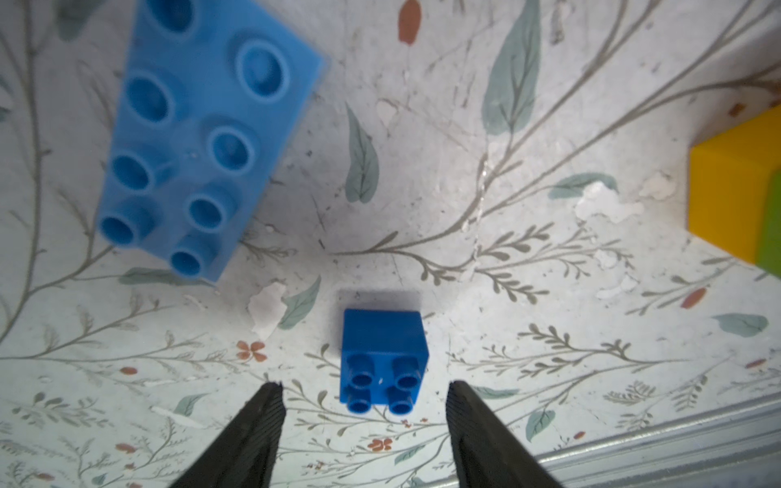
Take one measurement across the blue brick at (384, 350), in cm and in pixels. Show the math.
Actual span ≈ 3.5 cm
Edge pixels: (383, 405), (386, 311)
Span in pixels = √((386 − 383)² + (405 − 311)²) = 94 px
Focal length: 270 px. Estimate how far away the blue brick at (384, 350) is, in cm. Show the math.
Depth = focal length × actual span ÷ span in pixels = 270 × 3.5 ÷ 94 = 10.1 cm
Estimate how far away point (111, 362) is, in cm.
12.3
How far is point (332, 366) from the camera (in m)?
0.124
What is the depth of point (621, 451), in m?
0.165
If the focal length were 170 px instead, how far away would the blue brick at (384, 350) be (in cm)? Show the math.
Depth = focal length × actual span ÷ span in pixels = 170 × 3.5 ÷ 94 = 6.3 cm
